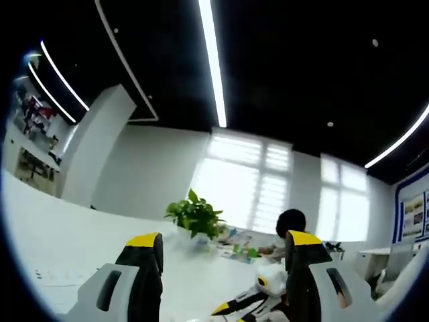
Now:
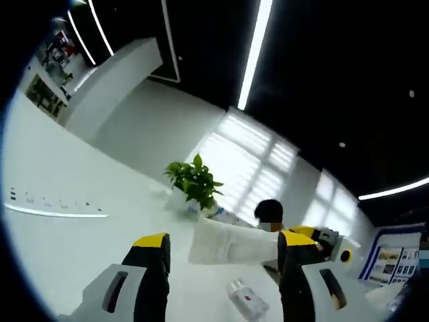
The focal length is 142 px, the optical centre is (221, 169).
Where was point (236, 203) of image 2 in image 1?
[247, 218]
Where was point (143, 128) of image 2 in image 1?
[137, 174]
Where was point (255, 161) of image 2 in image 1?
[254, 172]
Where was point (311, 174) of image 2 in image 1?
[311, 164]
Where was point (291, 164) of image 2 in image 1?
[289, 162]
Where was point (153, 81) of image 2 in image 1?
[134, 125]
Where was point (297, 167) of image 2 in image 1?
[296, 162]
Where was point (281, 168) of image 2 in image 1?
[280, 169]
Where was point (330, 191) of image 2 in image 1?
[335, 172]
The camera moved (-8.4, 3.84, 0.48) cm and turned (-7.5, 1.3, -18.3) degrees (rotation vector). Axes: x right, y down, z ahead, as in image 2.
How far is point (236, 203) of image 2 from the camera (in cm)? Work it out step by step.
In image 1: (247, 218)
Lens distortion: small
Without the rotation = (247, 218) rotated by (7.5, -1.3, 18.3) degrees = (230, 203)
Shift in x = 230 - 236 = -6 px, too small to triangulate
Depth by eye ≈ 231.6 cm
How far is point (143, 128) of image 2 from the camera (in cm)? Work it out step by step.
In image 1: (137, 174)
Lens distortion: too large to triangulate
Depth by eye ≈ 247.2 cm
